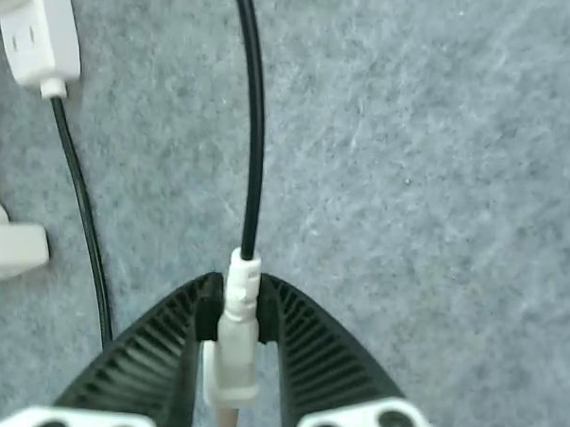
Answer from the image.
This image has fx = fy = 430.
Prompt: I'd like the distance from the camera to the white two-prong plug at (233, 344). Measure in centimetres.
Response: 11.8 cm

Prompt: How far does the white two-prong plug at (233, 344) sit from pixel (179, 324) (centimetres)?
Response: 2.1 cm

Prompt: Distance of pixel (319, 200) from the lens (centimetres)?
Response: 18.0 cm

